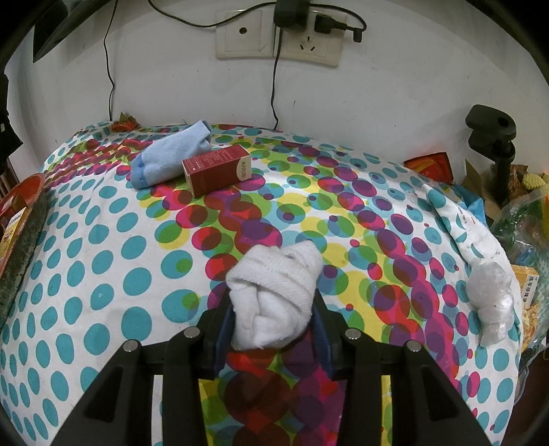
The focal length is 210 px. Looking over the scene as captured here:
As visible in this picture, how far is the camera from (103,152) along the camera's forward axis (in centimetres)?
25.9

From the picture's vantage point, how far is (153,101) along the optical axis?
28.5 centimetres

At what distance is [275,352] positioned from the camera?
0.108 m

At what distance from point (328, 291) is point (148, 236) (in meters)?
0.149

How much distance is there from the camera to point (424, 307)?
125 millimetres

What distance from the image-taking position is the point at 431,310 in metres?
0.123

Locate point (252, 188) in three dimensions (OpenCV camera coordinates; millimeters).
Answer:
(-18, -47, 200)

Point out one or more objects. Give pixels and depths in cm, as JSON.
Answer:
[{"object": "dotted tablecloth", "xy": [103, 257], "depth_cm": 13.8}, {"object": "maroon carton", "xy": [216, 170], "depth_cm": 17.9}, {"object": "blue rolled cloth", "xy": [168, 158], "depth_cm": 18.4}]

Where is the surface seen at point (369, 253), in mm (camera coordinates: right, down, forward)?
(79, 13, 157)

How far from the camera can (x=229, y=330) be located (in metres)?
0.088

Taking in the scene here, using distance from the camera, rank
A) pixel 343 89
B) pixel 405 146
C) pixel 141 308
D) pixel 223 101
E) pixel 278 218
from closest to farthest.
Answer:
pixel 141 308
pixel 278 218
pixel 343 89
pixel 405 146
pixel 223 101

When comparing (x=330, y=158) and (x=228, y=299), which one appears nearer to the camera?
(x=228, y=299)

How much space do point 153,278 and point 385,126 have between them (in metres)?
0.327

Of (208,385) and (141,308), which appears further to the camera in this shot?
(141,308)

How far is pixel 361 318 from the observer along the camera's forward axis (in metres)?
0.122

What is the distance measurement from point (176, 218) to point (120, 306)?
89 millimetres

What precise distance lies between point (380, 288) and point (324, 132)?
0.773ft

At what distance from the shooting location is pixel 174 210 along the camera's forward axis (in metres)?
0.177
